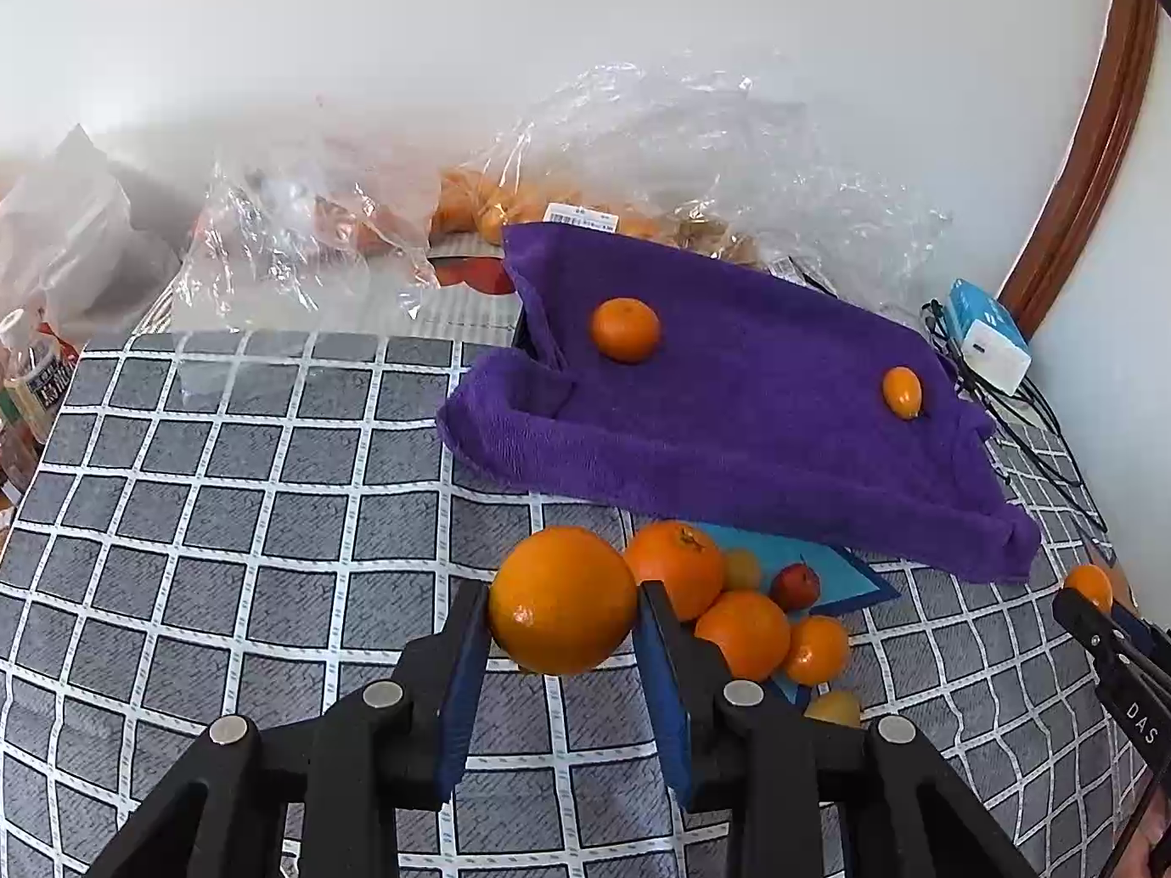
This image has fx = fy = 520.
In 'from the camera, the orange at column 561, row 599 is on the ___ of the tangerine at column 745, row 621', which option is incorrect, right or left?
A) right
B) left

A

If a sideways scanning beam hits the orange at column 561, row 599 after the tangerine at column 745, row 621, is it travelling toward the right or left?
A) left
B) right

A

